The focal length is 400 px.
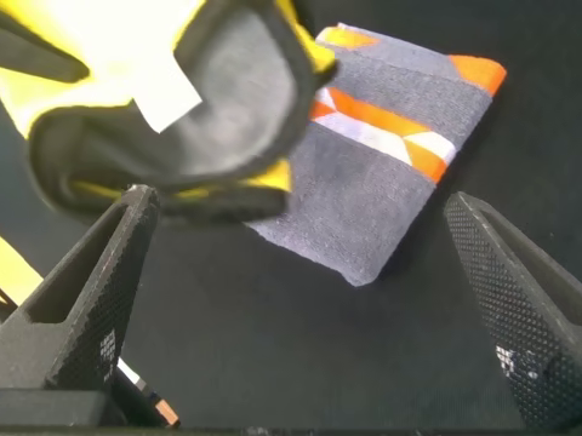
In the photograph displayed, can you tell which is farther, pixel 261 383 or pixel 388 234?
pixel 261 383

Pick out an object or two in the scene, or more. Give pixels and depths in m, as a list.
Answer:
- grey towel (375, 182): 0.316 m

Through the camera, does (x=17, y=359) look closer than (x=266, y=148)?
Yes

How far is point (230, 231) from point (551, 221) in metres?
0.281

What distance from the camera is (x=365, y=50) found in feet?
1.119

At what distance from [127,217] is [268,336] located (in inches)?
11.85

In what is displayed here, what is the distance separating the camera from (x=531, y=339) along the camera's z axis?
8.7 cm

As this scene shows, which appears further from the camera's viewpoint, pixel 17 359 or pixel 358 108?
pixel 358 108

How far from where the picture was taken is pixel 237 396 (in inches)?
15.26

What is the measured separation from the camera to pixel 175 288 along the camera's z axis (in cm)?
41.7

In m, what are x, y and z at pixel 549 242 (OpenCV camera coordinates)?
(0.204, 0.020, 0.318)

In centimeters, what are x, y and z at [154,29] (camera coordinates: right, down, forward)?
(-5.8, -8.0, 16.5)

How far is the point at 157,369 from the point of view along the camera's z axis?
0.417 meters

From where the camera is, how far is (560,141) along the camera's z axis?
32.0 centimetres

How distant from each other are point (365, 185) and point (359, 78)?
9.3 cm

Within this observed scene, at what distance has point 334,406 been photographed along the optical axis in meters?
0.359

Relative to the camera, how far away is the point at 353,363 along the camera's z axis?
35.7cm

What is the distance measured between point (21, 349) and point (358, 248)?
0.267m
